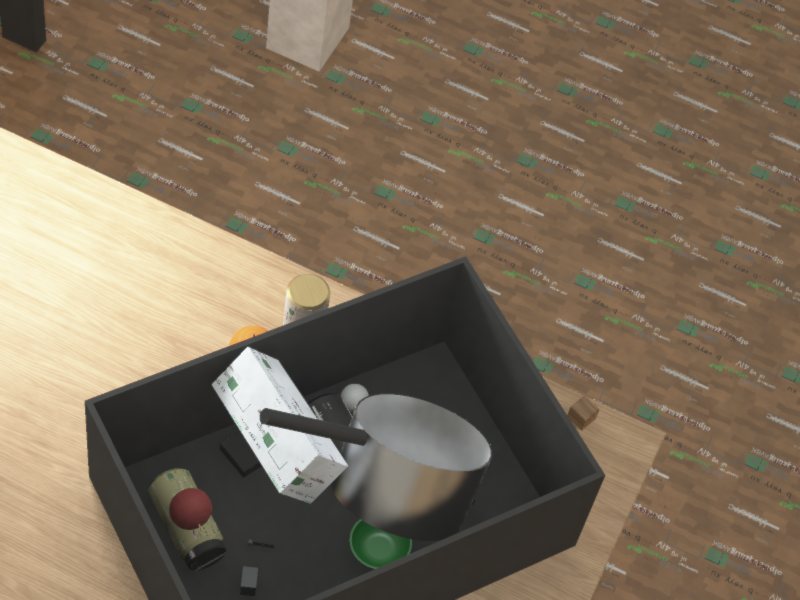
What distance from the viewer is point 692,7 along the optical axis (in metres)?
4.616

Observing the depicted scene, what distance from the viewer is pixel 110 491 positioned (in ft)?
8.552

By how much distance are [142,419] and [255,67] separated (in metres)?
1.849

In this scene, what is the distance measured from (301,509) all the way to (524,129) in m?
1.808

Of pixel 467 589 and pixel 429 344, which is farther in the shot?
pixel 429 344

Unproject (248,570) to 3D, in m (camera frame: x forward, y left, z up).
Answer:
(2.639, 0.214, -0.382)

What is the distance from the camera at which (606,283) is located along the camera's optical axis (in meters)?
4.124

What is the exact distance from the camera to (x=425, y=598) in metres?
2.616

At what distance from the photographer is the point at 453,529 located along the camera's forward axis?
2.556m

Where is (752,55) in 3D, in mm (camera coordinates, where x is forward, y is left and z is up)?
(4549, -859, 596)

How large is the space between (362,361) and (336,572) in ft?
1.110

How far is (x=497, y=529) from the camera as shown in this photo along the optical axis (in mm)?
2534

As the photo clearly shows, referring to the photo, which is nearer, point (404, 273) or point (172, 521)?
point (172, 521)

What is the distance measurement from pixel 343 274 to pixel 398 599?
61.83 inches

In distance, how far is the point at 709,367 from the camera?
4.031m

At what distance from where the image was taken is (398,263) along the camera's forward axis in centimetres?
409.2

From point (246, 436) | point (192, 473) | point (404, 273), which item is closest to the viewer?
point (246, 436)
